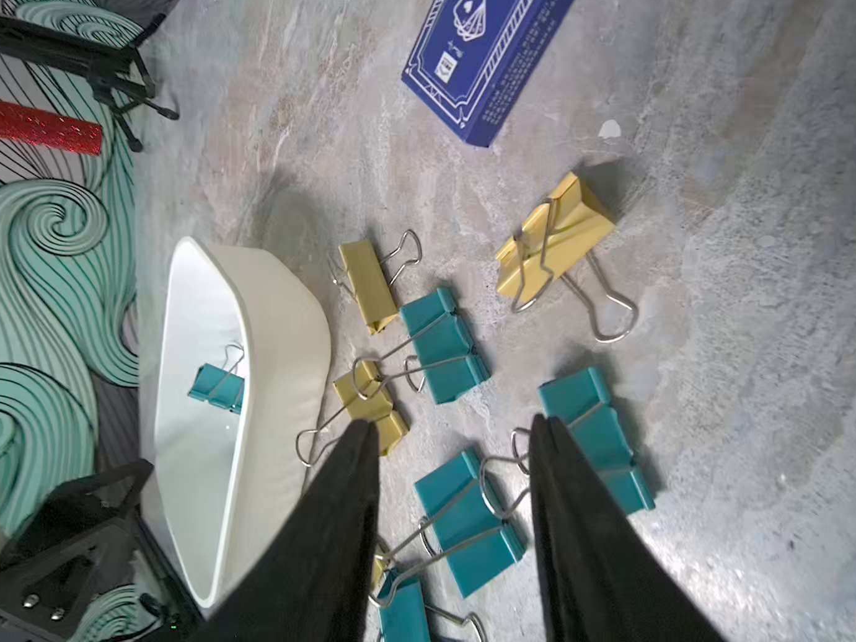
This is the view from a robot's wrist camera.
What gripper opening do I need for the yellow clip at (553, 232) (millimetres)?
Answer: around 28 mm
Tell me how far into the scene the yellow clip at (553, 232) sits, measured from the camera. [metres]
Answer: around 0.176 m
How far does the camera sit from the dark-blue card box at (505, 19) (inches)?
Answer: around 7.2 in
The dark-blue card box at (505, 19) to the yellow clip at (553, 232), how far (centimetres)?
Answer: around 8.9 cm
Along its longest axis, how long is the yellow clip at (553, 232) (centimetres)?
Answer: around 5.8 cm
